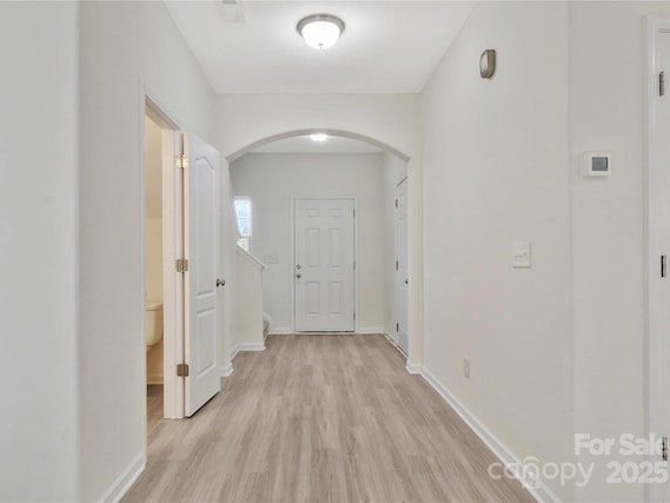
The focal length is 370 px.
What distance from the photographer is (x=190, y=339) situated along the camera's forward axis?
271cm

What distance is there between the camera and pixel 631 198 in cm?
163

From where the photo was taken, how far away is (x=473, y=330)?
2587 millimetres

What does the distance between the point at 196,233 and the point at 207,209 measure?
0.34 m

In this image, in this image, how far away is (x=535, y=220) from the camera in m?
1.88

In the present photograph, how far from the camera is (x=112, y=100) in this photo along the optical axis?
5.78 feet

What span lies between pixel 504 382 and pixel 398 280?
9.28 ft

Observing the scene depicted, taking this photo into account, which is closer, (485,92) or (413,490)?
(413,490)

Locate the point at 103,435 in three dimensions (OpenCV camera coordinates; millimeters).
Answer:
(-1055, 834, 1647)

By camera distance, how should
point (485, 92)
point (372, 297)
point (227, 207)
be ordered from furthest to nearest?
point (372, 297) → point (227, 207) → point (485, 92)

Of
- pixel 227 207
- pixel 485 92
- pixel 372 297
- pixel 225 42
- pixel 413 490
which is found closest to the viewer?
pixel 413 490

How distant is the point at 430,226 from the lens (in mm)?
3551

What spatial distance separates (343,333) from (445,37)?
4.19 meters

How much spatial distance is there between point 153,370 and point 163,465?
5.20 ft

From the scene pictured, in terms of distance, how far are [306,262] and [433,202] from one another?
9.30 ft

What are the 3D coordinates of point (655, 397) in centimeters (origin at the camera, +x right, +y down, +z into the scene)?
(132, 61, 161)

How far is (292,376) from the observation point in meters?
3.71

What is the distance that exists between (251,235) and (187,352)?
3.32m

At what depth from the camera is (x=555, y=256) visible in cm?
173

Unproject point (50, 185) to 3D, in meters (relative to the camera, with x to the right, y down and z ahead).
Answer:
(-1.16, -0.27, 1.46)

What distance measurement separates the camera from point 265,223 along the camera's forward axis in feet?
19.2

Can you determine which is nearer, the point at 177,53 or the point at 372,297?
the point at 177,53

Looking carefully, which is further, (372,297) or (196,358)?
(372,297)
